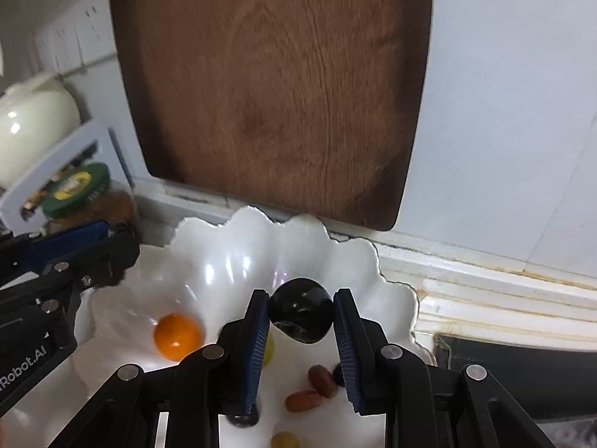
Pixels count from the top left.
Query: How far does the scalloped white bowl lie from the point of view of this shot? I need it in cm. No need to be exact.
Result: 28 cm
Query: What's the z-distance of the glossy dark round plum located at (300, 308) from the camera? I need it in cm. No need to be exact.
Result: 11 cm
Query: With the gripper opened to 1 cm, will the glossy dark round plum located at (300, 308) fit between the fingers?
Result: No
